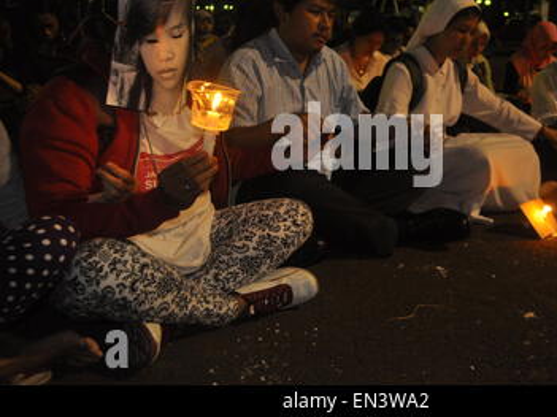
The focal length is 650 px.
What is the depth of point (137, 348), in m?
2.74
